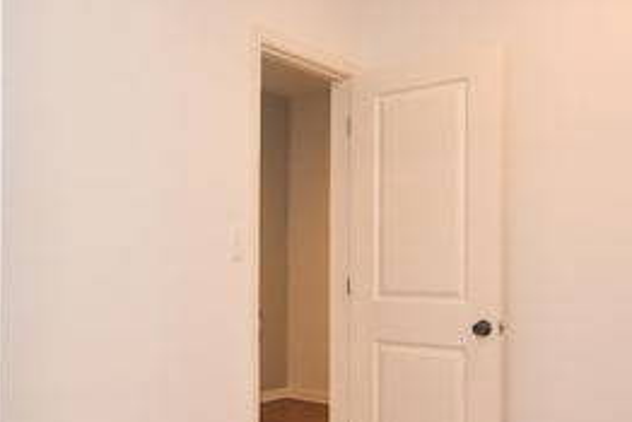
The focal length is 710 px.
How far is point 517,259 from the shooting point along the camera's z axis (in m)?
3.14

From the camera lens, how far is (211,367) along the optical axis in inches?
101

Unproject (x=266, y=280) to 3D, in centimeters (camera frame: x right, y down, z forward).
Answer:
(-46, 63, 625)

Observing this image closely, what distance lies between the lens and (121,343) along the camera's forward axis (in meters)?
2.23

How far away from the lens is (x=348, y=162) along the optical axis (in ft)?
11.2

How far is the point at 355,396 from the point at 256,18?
172 centimetres

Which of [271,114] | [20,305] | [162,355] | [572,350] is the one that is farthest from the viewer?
[271,114]

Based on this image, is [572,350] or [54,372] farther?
[572,350]

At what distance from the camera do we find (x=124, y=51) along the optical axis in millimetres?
2315

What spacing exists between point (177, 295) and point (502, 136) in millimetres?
1471

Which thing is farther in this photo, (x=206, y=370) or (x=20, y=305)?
(x=206, y=370)

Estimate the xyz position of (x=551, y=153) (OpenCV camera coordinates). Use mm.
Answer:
(939, -220, 3101)

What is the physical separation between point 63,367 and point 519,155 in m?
2.07

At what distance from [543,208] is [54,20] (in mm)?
2053

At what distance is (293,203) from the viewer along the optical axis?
641 centimetres

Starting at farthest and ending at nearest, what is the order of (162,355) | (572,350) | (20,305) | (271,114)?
1. (271,114)
2. (572,350)
3. (162,355)
4. (20,305)

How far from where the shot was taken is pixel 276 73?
18.0 ft

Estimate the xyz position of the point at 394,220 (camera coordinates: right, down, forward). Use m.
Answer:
(0.33, 0.06, 3.26)

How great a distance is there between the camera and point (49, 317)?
2.01 meters

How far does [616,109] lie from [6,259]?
2338 millimetres

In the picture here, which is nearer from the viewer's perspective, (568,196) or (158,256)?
(158,256)

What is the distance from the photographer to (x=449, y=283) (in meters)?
3.08

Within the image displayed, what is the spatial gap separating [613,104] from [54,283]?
2.22 meters
